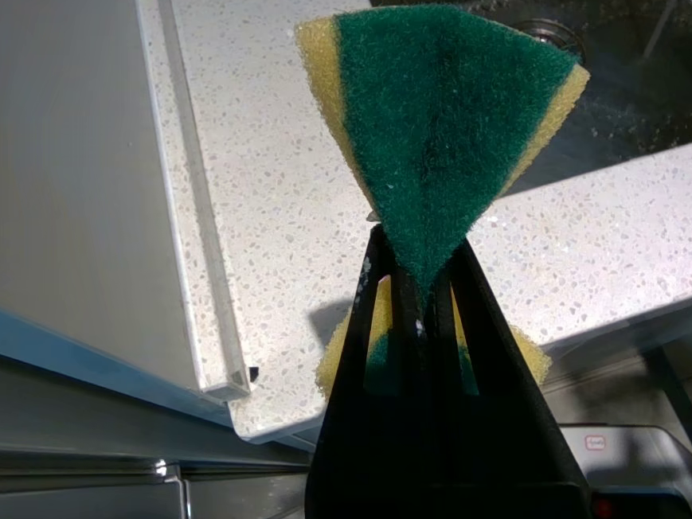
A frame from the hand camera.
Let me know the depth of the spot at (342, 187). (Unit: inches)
13.4 inches
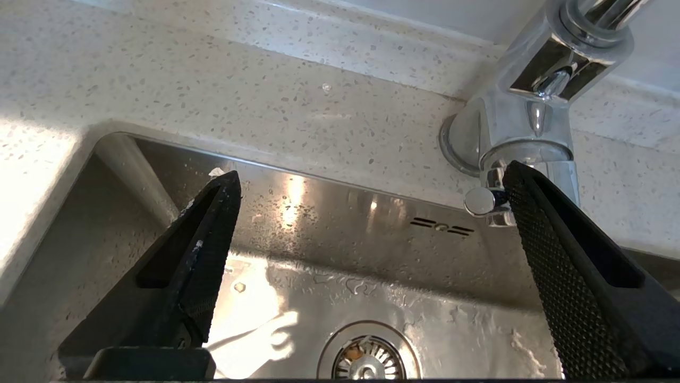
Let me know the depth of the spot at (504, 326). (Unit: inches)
15.2 inches
